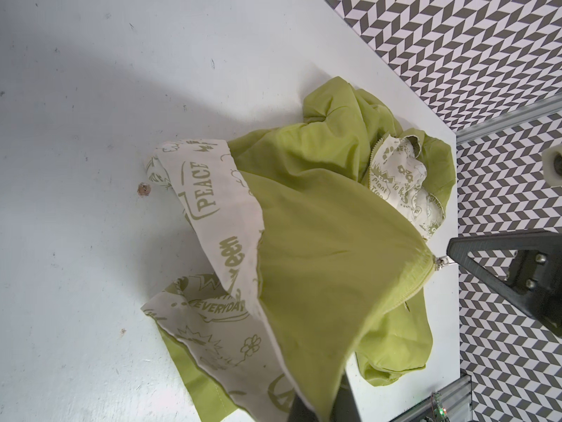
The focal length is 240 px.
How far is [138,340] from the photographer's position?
0.769 feet

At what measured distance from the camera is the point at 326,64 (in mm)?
450

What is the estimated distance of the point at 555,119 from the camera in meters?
0.575

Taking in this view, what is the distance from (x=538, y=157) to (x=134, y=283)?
97.6 cm

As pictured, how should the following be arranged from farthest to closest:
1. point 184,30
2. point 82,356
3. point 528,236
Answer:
point 184,30 → point 82,356 → point 528,236

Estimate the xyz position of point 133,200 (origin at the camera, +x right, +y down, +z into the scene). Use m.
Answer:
(-0.140, -0.008, 0.251)

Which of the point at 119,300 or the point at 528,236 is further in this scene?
the point at 119,300

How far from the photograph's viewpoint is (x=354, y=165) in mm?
322

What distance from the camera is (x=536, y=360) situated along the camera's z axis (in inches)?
20.72

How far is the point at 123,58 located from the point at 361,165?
304 mm

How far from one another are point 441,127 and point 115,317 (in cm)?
90.0

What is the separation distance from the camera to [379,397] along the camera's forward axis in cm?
39.5

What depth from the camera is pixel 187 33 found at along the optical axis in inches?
12.12

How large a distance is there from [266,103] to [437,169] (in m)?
0.369

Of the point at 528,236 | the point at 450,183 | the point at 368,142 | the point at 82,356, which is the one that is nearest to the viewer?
the point at 528,236

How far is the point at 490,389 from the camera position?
0.605 meters

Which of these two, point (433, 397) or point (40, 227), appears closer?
point (40, 227)

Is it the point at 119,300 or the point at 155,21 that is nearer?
the point at 119,300

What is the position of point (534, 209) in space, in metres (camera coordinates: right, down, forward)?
(0.737, -0.009, 0.591)

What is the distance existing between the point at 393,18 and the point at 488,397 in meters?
0.989

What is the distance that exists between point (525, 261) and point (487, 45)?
543 millimetres

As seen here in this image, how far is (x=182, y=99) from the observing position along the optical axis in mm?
291

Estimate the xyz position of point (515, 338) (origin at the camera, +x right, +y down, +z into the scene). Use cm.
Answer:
(67.3, 34.1, 57.0)
